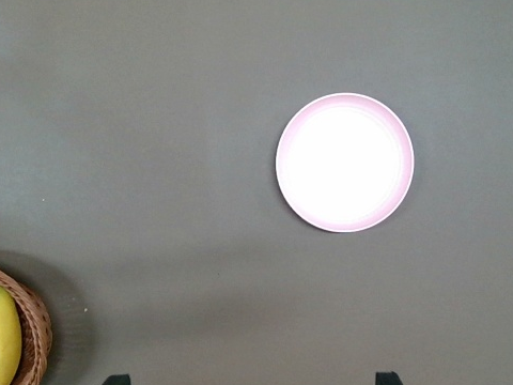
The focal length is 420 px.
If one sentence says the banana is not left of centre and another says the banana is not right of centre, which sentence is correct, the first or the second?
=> the second
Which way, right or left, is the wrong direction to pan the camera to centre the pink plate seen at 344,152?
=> left
